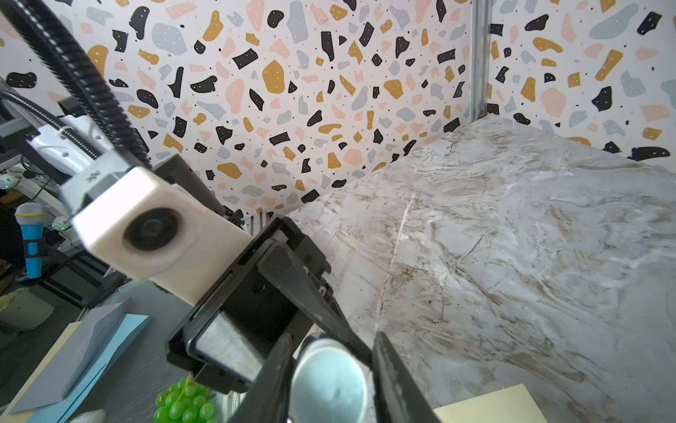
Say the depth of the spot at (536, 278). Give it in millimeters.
349mm
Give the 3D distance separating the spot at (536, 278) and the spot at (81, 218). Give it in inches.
18.9in
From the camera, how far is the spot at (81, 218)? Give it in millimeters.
85mm
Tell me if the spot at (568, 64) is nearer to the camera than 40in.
yep
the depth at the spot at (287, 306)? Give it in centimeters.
15.5cm
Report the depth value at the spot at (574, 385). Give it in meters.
0.262m
